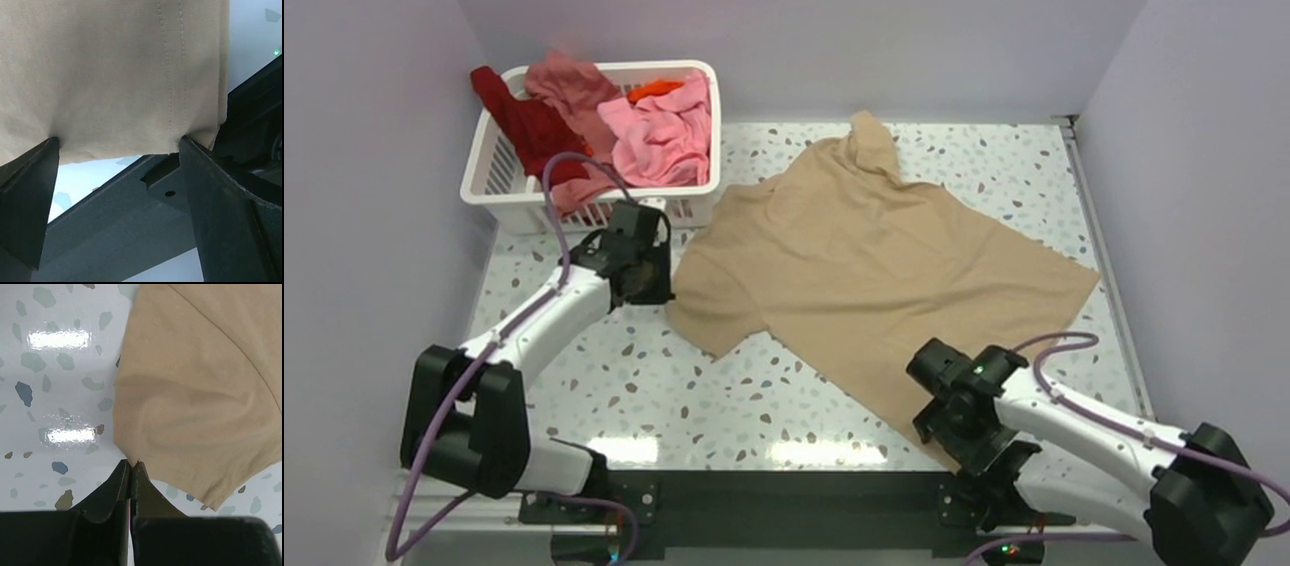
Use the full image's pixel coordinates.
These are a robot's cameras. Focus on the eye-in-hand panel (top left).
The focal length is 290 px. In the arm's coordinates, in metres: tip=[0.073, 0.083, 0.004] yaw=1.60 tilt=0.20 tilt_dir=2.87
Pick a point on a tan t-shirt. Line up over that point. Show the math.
Tan t-shirt: pixel (50, 33)
Going straight down, the gripper lands at: (119, 145)
Error right in the picture ≈ -0.026 m
Error up in the picture ≈ 0.062 m
Picture right, in the arm's axes = (cos(yaw), sin(yaw)) = (cos(1.60), sin(1.60)) = (-0.029, 1.000)
Picture up, in the arm's axes = (-sin(yaw), cos(yaw)) = (-1.000, -0.029)
Move = error right × picture right + error up × picture up = -0.026 × (-0.029, 1.000) + 0.062 × (-1.000, -0.029) = (-0.061, -0.028) m
Target = tip + move = (0.073, 0.083) + (-0.061, -0.028) = (0.012, 0.055) m
Distance to move = √((-0.061)² + (-0.028)²) = 0.067 m
Lined up already (within 0.02 m)? 0.067 ≥ 0.02, so no
